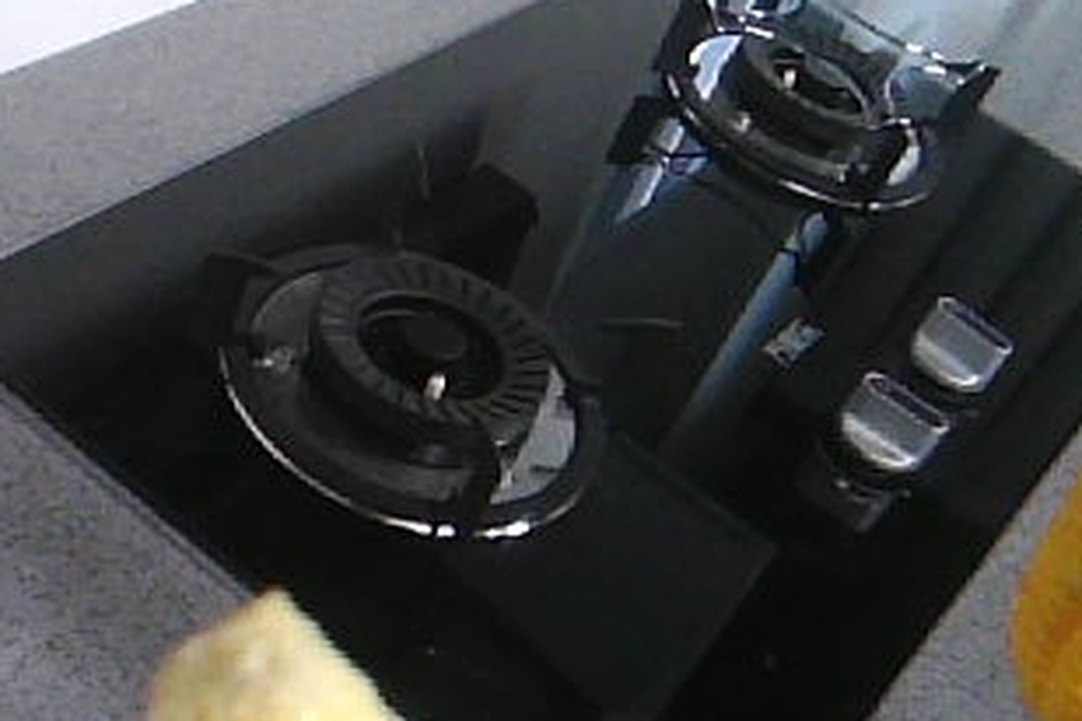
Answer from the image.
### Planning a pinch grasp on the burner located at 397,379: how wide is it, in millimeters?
roughly 166 millimeters

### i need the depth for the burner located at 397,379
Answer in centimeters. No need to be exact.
roughly 73 centimeters

